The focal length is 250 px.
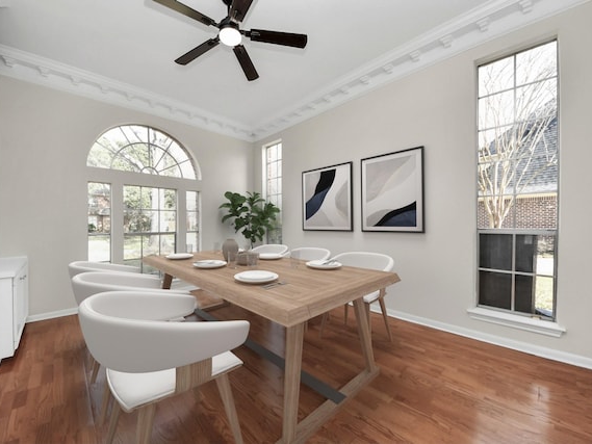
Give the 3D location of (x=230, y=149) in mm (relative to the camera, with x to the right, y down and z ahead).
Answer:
(-1292, -1418, 4735)

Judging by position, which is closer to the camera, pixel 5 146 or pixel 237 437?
pixel 237 437

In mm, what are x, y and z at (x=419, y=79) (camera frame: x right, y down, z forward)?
(1377, -1603, 2841)

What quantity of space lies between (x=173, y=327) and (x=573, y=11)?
11.5ft

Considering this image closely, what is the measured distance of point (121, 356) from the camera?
2.70 feet

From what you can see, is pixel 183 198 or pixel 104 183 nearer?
pixel 104 183

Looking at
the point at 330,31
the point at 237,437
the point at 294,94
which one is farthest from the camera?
the point at 294,94

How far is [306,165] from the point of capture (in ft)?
13.4

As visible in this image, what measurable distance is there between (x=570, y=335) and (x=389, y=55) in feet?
10.3

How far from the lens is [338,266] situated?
200 centimetres

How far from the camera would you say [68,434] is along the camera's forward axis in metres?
1.27

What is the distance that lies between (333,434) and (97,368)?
5.26ft

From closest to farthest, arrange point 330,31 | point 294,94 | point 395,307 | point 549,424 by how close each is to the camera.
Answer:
point 549,424 < point 330,31 < point 395,307 < point 294,94

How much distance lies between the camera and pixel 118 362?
0.83 m

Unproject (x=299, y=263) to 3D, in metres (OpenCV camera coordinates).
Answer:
(0.02, 0.37, 2.23)

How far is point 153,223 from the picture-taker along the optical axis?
3846mm

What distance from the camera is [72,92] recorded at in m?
3.05

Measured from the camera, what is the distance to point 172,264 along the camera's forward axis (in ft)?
7.09

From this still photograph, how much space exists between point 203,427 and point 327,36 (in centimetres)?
345

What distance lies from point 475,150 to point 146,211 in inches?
171

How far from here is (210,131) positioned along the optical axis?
442cm

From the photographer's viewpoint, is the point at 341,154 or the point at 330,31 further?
the point at 341,154

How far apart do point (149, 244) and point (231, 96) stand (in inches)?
105
